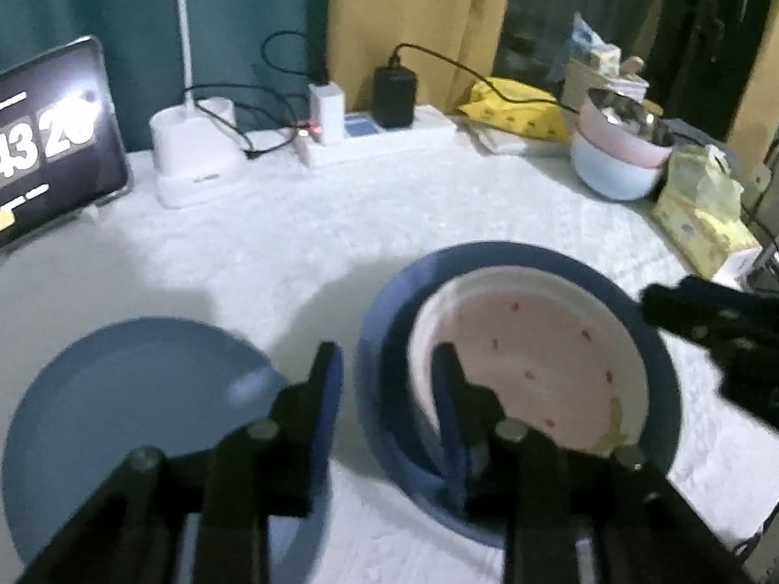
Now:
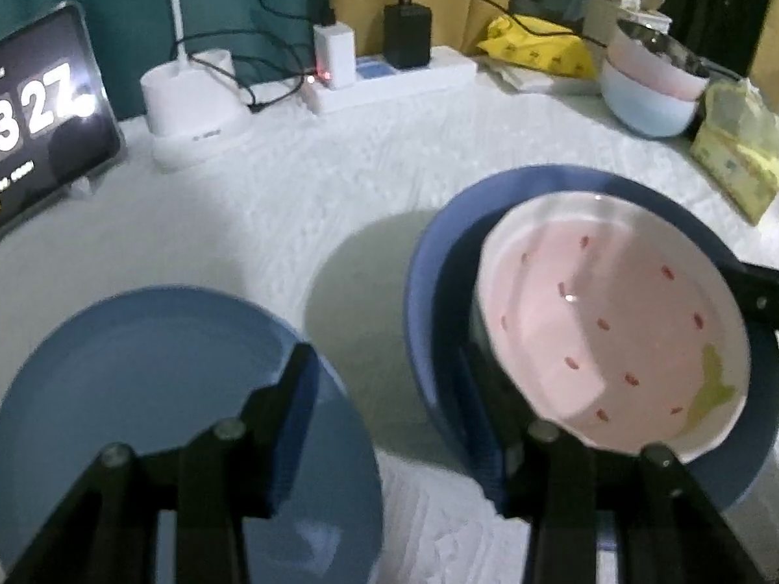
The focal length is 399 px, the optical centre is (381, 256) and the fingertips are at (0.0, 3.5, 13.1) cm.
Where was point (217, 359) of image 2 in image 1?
[208, 384]
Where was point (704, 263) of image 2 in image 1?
[620, 330]
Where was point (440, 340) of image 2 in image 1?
[384, 381]
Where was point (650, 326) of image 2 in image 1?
[566, 379]
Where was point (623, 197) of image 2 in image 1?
[554, 272]
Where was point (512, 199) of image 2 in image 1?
[456, 269]
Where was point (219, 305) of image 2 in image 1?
[213, 339]
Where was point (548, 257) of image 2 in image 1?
[485, 317]
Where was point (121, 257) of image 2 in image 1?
[126, 285]
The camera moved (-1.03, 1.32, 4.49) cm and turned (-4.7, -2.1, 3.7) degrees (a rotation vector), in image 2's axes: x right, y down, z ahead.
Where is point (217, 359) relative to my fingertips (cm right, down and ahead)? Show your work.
Same point in image 1: (208, 384)
Lens distortion: too large to triangulate
Depth by eye: about 17.5 cm
Right of the camera: about -7.9 cm
Down from the camera: about 4.9 cm
Offset = (right, down, depth) - fingertips = (-7.9, 4.9, 17.5) - (0.0, 3.5, 13.1) = (-7.9, 1.4, 4.4) cm
Between the fingers? no
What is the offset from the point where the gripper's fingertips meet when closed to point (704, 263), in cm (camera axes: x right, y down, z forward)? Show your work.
Same point in image 1: (620, 330)
Lens distortion: too large to triangulate
Depth by eye: about 13.5 cm
Right of the camera: about 14.5 cm
Down from the camera: about 0.3 cm
Offset = (right, down, depth) - fingertips = (14.5, 0.3, 13.5) - (0.0, 3.5, 13.1) = (14.5, -3.2, 0.4) cm
Between the fingers? no
